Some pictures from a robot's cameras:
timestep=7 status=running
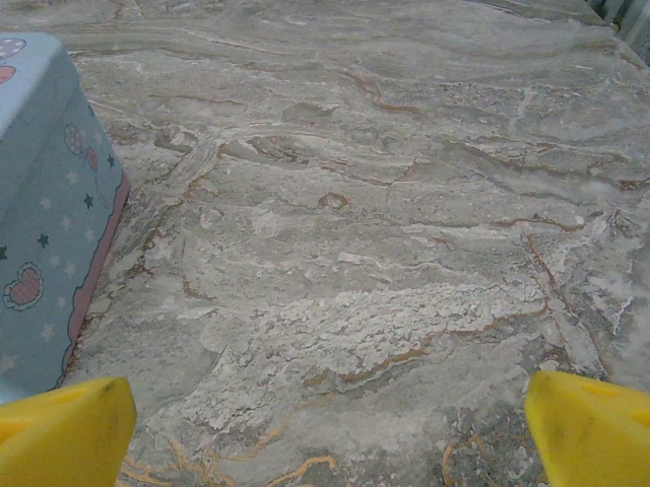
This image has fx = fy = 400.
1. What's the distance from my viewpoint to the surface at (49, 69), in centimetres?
14.4
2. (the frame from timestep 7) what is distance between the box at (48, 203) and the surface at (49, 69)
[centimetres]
4.9
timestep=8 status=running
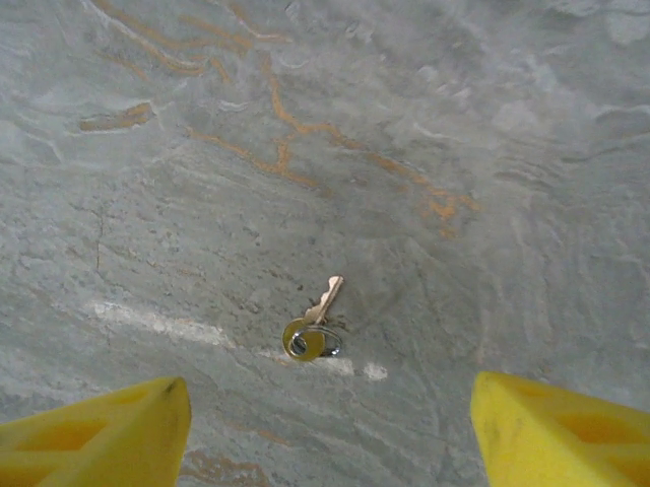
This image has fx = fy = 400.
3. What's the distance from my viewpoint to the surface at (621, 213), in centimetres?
11.5
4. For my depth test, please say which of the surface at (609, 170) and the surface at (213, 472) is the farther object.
surface at (213, 472)
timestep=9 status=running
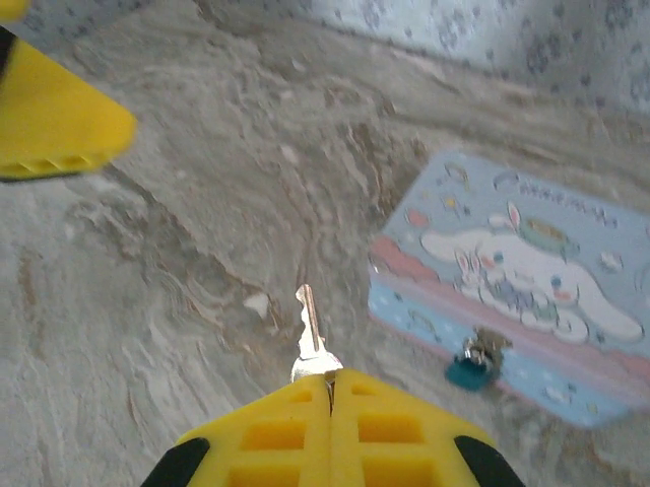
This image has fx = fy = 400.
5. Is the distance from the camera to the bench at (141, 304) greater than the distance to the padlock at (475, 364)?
yes
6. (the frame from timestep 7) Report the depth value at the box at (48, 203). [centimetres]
14.4
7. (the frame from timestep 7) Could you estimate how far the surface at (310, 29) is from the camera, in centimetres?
32.0
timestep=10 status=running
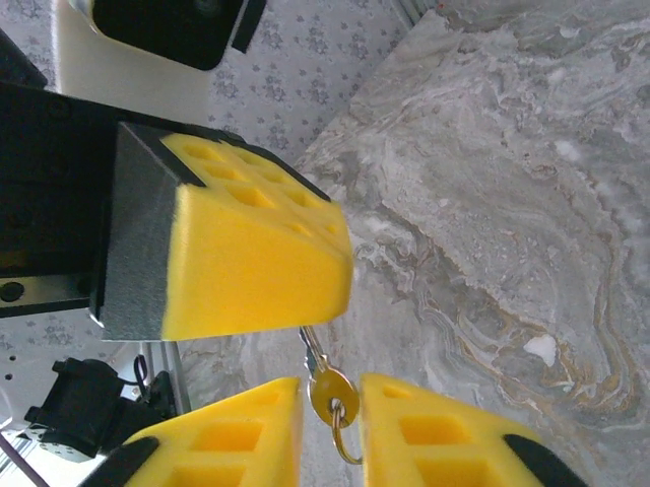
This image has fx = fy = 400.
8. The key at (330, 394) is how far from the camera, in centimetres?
9.6
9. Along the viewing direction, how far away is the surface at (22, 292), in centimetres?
11.4
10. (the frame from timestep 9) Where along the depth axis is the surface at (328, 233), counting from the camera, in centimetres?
35.7
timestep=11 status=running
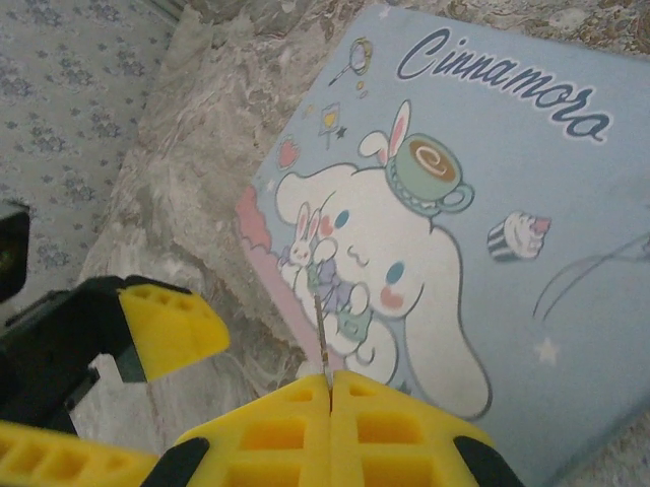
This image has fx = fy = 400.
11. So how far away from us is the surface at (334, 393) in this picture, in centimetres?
7.9
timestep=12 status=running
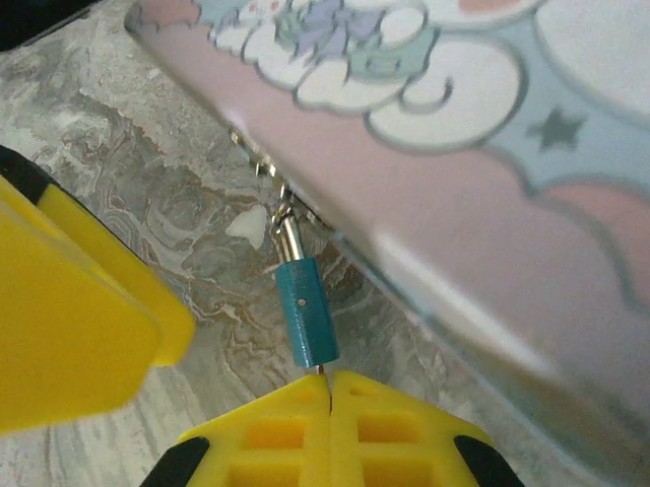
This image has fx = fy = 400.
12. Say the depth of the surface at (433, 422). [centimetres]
6.8
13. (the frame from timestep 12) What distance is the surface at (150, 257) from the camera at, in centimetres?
17.8
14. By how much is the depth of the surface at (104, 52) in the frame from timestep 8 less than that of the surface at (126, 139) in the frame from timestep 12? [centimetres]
12.4
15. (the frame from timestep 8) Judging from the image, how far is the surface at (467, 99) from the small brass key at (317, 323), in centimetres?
8.1
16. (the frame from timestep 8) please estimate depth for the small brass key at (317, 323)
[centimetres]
12.6
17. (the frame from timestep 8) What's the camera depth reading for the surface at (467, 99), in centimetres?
11.3
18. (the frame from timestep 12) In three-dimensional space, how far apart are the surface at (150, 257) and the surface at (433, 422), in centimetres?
15.0
